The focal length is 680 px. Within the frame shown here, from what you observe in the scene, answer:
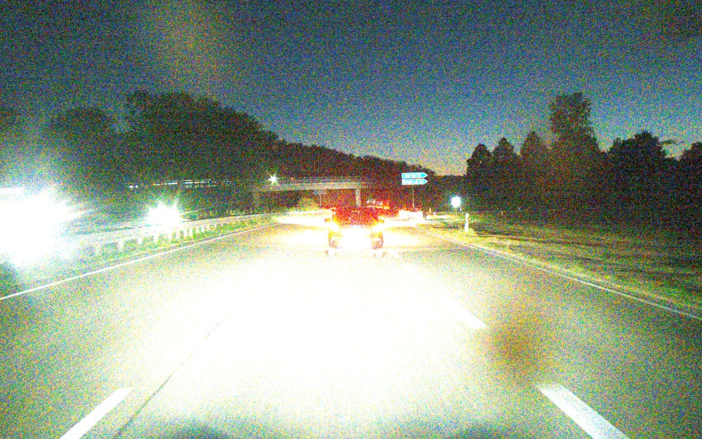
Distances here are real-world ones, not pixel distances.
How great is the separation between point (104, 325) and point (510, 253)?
1584 centimetres

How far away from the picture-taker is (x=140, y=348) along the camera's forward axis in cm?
729

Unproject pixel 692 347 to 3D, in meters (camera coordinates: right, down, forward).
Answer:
(3.82, 1.37, 7.79)

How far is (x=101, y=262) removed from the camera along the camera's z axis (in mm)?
17118

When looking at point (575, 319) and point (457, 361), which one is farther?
point (575, 319)

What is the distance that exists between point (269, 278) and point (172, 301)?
3630 mm

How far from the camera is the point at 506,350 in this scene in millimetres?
7481

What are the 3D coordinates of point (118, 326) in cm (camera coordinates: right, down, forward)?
(-295, 130, 864)

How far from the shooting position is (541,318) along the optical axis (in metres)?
9.78

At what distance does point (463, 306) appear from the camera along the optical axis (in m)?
10.9

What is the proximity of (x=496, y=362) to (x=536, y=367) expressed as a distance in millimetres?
384

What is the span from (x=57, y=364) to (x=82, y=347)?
2.45ft

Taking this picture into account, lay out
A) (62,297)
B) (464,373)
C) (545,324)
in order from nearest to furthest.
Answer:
(464,373)
(545,324)
(62,297)

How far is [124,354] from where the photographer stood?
277 inches

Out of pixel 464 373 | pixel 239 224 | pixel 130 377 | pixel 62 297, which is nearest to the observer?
pixel 130 377

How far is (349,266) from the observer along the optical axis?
17.7m

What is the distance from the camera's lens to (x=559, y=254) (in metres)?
21.9

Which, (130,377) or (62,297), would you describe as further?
(62,297)

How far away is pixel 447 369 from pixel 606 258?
15.4m

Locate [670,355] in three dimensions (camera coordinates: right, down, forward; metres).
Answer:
(3.39, 1.37, 7.37)

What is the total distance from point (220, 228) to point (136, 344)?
30.5 meters

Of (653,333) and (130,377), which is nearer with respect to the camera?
(130,377)

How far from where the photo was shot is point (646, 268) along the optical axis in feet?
56.6
